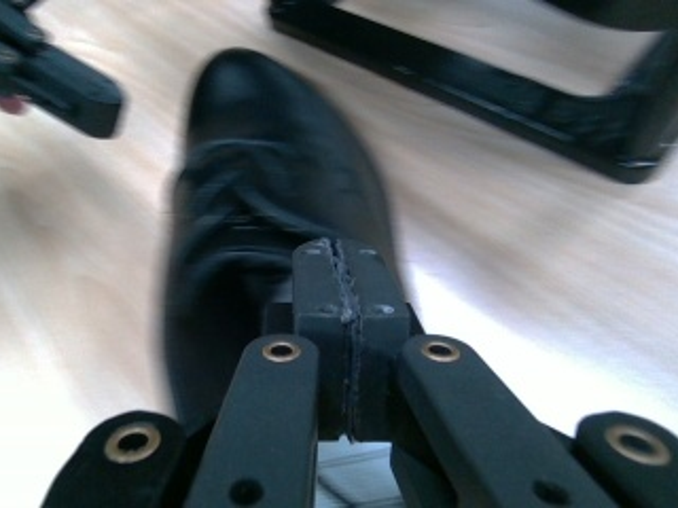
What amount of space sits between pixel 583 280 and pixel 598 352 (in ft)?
0.106

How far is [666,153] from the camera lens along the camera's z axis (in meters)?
0.221

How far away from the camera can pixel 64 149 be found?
32.5cm

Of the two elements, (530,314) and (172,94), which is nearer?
(530,314)

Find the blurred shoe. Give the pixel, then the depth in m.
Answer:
(272, 191), 0.162 m

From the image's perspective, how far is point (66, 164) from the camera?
316 millimetres

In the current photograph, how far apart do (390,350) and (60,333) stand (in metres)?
0.244

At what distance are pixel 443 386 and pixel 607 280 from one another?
179 mm

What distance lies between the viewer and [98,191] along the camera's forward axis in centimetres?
29.8

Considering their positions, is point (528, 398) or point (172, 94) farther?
point (172, 94)

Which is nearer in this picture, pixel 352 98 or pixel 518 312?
pixel 518 312

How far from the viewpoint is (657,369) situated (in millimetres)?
193

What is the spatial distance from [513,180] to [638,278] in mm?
70

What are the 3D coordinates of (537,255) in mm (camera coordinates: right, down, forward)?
(91, 0, 223)

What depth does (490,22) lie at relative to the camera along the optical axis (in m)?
0.296

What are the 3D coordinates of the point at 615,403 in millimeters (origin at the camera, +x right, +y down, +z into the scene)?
(107, 58, 190)

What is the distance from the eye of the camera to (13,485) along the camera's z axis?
21.7 cm

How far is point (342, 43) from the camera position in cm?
29.9
